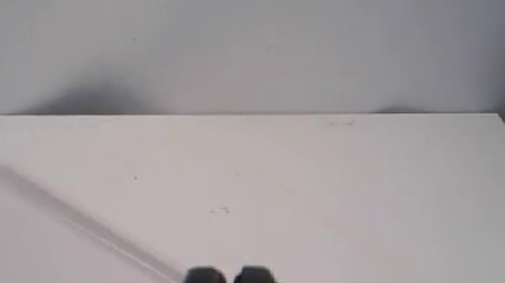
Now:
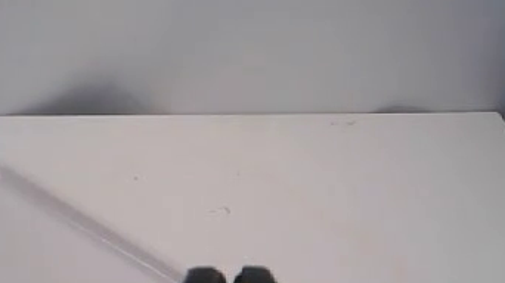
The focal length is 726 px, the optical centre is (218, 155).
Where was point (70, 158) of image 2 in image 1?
[69, 158]
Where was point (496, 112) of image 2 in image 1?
[495, 114]
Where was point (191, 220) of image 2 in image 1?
[190, 220]
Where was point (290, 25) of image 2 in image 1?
[289, 26]
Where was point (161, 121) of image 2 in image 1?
[160, 121]
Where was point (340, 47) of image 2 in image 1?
[339, 48]
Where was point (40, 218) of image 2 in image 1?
[39, 218]
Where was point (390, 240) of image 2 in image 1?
[389, 241]
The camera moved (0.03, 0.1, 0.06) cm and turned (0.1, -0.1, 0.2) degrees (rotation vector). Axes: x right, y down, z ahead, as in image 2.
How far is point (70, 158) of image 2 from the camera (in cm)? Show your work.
Same point in image 1: (69, 158)
Lens distortion: small
Without the rotation = (69, 158) rotated by (-0.1, 0.1, -0.2) degrees = (70, 160)
Disparity in y = 160 - 158 = 2 px, too small to triangulate
Depth by eye: about 63.9 cm
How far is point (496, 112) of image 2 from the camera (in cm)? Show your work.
Same point in image 1: (495, 114)
Lens distortion: small
Without the rotation = (495, 114) rotated by (-0.1, 0.1, -0.2) degrees = (496, 114)
Disparity in y = 114 - 112 = 2 px, too small to triangulate
Depth by eye: about 73.6 cm
